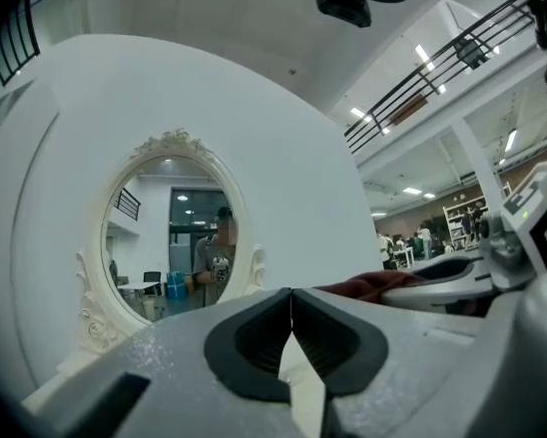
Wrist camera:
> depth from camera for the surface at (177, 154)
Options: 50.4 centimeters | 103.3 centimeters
50.4 centimeters
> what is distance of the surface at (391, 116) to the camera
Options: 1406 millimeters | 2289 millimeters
2289 millimeters
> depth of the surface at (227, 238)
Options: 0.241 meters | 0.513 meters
0.513 meters
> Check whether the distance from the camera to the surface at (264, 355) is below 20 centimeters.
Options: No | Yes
Yes
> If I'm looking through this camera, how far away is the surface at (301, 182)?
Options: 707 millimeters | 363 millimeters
707 millimeters
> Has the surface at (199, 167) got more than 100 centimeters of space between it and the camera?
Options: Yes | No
No
